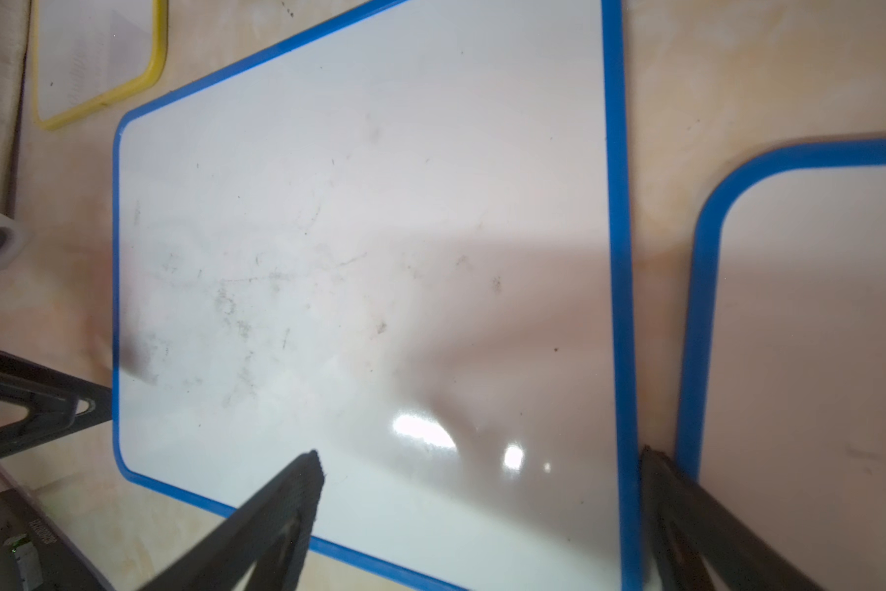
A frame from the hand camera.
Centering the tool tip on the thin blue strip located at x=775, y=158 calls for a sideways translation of 80 mm right.
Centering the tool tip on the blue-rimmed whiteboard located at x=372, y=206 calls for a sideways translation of 44 mm left.
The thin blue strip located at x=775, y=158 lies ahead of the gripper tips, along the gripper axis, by 31 mm.
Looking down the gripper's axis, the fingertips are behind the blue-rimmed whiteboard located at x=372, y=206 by 78 mm.
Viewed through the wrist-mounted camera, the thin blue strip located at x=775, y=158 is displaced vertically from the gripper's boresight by 78 mm up.
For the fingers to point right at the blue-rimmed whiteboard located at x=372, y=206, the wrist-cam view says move up.
